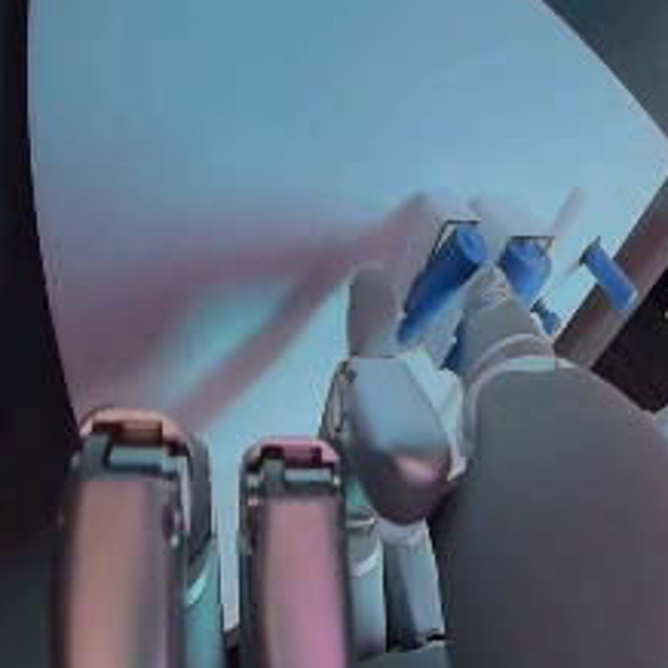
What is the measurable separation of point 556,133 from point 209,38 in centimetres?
14.3

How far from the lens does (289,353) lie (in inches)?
6.06

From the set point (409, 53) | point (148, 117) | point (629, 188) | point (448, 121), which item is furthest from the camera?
point (629, 188)

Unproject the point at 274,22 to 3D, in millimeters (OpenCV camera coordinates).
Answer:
(-15, -53, 83)

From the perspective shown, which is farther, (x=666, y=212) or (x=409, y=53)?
(x=666, y=212)

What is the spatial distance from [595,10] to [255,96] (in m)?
0.129

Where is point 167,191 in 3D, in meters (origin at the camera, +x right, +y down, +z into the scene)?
(-0.039, -0.026, 0.093)

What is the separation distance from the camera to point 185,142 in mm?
89

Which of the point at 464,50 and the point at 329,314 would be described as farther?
the point at 329,314

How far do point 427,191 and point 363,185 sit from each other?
0.029m

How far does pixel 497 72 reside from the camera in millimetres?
120

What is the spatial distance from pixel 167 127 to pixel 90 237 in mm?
26

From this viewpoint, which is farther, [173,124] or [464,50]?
[464,50]

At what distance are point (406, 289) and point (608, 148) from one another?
0.140m

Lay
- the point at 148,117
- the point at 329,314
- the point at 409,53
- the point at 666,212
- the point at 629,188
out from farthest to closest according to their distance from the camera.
the point at 666,212
the point at 629,188
the point at 329,314
the point at 409,53
the point at 148,117

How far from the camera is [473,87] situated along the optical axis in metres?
0.120

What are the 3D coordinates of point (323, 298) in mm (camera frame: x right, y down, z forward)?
(-4, -10, 145)

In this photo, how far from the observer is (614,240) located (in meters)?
0.275

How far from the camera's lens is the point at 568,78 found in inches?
5.37

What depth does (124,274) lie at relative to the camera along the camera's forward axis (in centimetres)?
9.8

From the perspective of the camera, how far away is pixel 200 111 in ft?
0.284

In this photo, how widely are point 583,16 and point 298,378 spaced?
0.157m

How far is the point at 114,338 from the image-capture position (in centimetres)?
10.7
